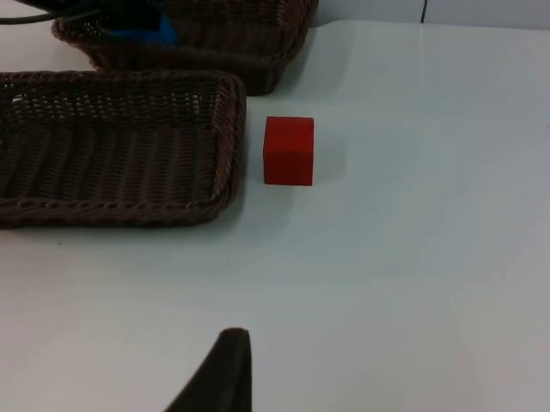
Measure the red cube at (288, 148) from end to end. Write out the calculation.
Actual size ≈ 6.6 cm
Edge pixels: (287, 184), (289, 117)
Apparent size = √((289 − 287)² + (184 − 117)²) = 67 px
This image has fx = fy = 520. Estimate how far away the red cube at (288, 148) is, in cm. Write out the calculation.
Depth = focal length × actual size ÷ apparent size = 520 × 6.6 ÷ 67 = 51.2 cm
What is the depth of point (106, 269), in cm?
46.4
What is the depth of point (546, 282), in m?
0.444
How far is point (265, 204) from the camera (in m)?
0.509
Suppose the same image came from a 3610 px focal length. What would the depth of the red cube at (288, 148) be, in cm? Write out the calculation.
Depth = focal length × actual size ÷ apparent size = 3610 × 6.6 ÷ 67 = 355.6 cm
